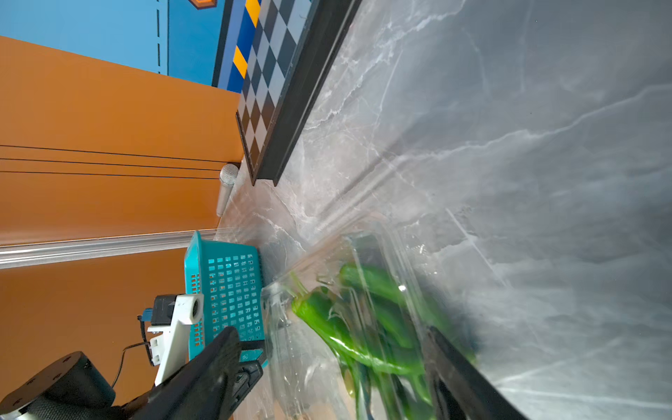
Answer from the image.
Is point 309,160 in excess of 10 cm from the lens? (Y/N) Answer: Y
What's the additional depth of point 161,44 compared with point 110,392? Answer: Roughly 8.8 cm farther from the camera.
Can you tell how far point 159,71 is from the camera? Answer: 37.4 cm, roughly.
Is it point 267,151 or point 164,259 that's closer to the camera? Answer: Point 267,151 is closer to the camera.
